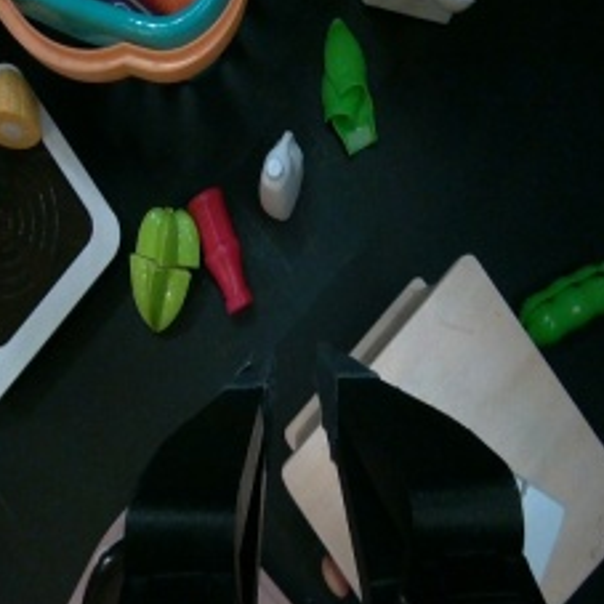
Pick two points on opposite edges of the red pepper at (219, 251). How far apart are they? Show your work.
Actual size ≈ 3.2 cm
Endpoints: (203, 256), (241, 245)
Size in pixels = √((241 - 203)² + (256 - 245)²) = 40 px
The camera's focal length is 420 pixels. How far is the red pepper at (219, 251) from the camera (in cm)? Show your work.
Distance = focal length · actual size / size in pixels = 420 · 3.2 / 40 = 33.6 cm
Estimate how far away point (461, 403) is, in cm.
24.4
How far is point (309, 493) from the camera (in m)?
0.247
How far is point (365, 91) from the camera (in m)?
0.343
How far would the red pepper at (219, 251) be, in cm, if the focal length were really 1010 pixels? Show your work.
Distance = focal length · actual size / size in pixels = 1010 · 3.2 / 40 = 80.8 cm
